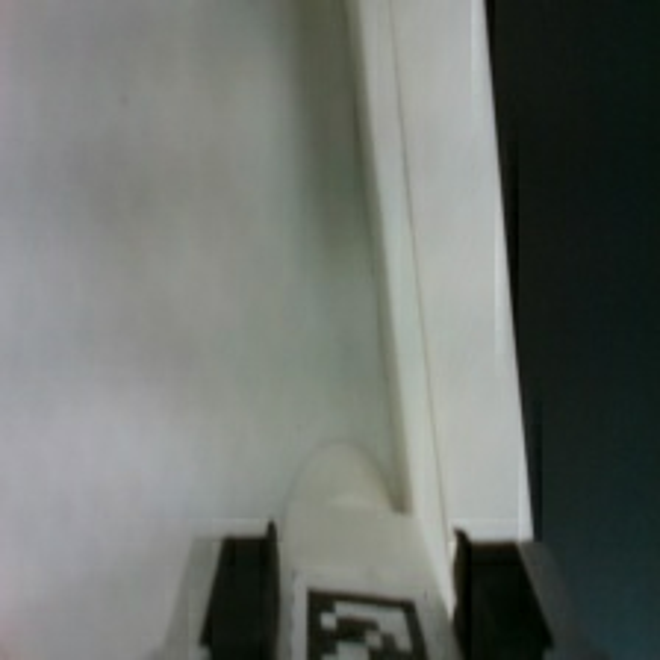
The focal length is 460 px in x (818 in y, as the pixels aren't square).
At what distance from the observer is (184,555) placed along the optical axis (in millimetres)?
138

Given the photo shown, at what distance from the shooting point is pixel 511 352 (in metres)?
0.11

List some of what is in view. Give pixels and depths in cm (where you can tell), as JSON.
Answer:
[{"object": "upright white tagged leg", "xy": [360, 525]}, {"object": "large white square tabletop", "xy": [178, 266], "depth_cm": 13.1}]

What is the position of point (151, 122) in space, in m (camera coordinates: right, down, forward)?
(-0.050, -0.031, 0.127)

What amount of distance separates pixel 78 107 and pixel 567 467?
15.3cm

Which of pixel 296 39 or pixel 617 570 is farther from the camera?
pixel 617 570

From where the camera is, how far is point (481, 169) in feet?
0.35

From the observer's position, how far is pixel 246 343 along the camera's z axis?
0.440 ft

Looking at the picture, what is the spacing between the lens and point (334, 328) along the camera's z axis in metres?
0.14

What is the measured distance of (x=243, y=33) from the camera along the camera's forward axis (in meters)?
0.13

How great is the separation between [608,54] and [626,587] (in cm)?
9.3

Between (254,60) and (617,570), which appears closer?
(254,60)

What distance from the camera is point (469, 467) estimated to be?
11.2cm

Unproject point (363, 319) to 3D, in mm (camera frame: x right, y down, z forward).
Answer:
(8, -1, 135)

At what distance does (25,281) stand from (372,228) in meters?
0.10

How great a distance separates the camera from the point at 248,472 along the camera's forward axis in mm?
137

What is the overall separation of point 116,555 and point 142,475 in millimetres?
16
